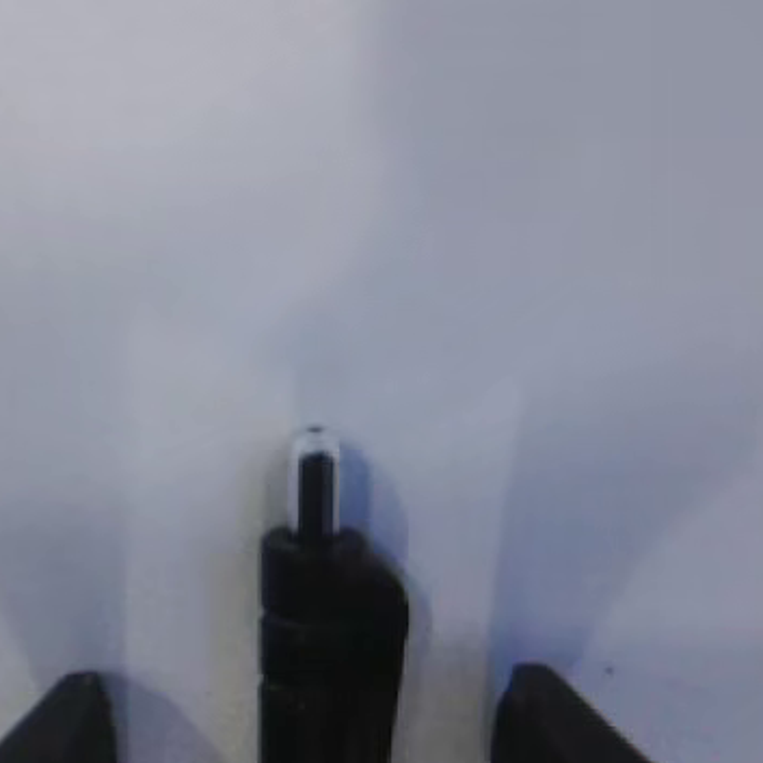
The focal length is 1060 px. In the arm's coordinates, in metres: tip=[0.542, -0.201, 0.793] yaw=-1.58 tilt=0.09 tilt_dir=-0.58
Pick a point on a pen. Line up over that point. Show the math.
Pen: at (327, 714)
Spot straight below the gripper: (298, 699)
Error right in the image ≈ 0.002 m
Error up in the image ≈ 0.003 m
Image right, in the arm's axes = (cos(yaw), sin(yaw)) = (cos(-1.58), sin(-1.58)) = (-0.009, -1.000)
Image up, in the arm's axes = (-sin(yaw), cos(yaw)) = (1.000, -0.009)
Move = error right × image right + error up × image up = 0.002 × (-0.009, -1.000) + 0.003 × (1.000, -0.009) = (0.003, -0.002) m
New position = tip + move = (0.542, -0.201) + (0.003, -0.002) = (0.545, -0.203) m
Distance to move = √(0.003² + (-0.002)²) = 0.004 m
Lined up to begin with (within 0.02 m)? 0.004 < 0.02, so yes
